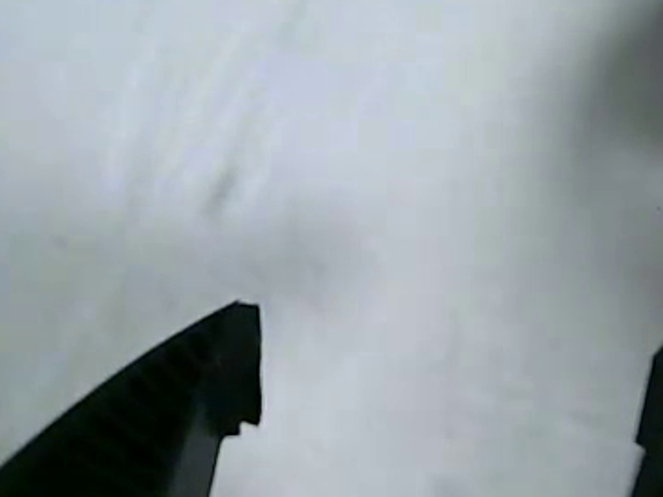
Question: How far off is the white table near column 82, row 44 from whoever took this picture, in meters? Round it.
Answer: ~0.20 meters

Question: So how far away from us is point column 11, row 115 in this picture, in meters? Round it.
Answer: ~0.19 meters

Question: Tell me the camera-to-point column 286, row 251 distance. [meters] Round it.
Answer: ~0.19 meters

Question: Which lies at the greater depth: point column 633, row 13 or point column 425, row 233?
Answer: point column 633, row 13

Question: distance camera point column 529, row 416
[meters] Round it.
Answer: ~0.19 meters

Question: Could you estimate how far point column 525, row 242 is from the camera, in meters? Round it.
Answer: ~0.20 meters

